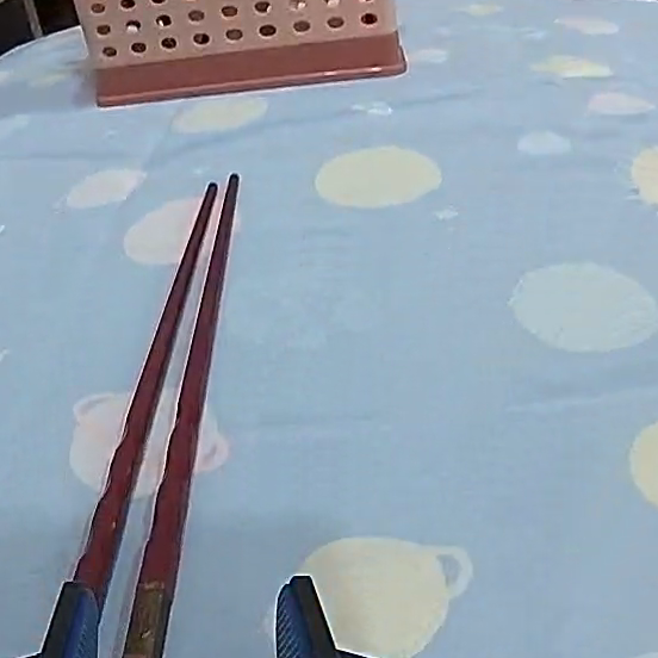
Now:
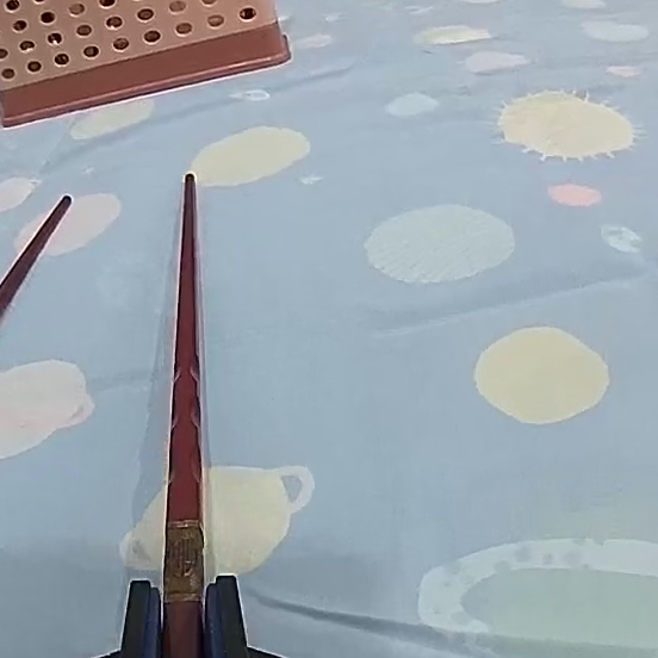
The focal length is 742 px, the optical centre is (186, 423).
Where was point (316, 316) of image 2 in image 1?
[465, 375]
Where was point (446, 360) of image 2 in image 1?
[600, 443]
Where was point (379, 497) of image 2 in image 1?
[538, 590]
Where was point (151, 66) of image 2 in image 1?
[263, 61]
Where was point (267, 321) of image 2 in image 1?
[414, 374]
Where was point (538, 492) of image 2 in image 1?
out of view
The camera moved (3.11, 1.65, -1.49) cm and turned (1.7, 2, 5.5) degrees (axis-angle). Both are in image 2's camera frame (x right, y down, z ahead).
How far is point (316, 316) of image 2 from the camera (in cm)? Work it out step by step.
Match in image 1: (465, 375)
Lens distortion: too large to triangulate
Depth ≈ 21.2 cm
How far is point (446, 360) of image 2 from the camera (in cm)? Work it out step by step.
Match in image 1: (600, 443)
Lens distortion: too large to triangulate
Depth ≈ 18.5 cm
